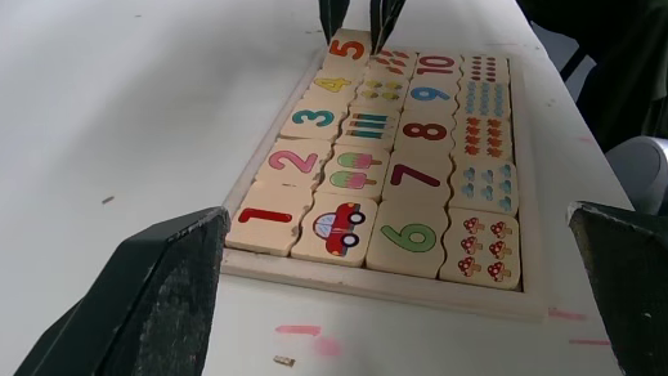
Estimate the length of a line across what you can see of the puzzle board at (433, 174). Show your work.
Real size ≈ 12.9 cm
Edges: (258, 147), (534, 190)
Apparent size = √((534 - 258)² + (190 - 147)²) = 279 px
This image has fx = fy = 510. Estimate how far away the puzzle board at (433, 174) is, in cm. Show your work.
Depth = focal length · real size / apparent size = 510 · 12.9 / 279 = 23.6 cm
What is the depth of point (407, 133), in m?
0.25
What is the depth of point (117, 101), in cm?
29.0
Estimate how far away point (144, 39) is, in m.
0.36
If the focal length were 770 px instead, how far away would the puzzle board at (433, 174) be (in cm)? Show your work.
Depth = focal length · real size / apparent size = 770 · 12.9 / 279 = 35.6 cm
